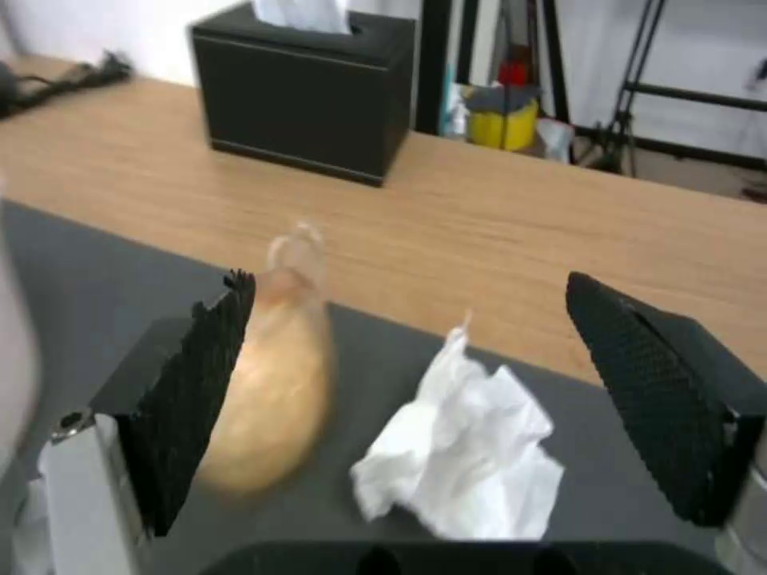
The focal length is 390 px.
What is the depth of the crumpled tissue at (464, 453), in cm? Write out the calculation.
Actual size ≈ 8.4 cm
Edges: (401, 407), (550, 515)
Apparent size = √((550 − 401)² + (515 − 407)²) = 184 px
Distance from the camera = focal length × actual size ÷ apparent size = 390 × 8.4 ÷ 184 = 17.8 cm
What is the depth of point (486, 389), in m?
0.19
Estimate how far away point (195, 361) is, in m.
0.09
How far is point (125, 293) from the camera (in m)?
0.28
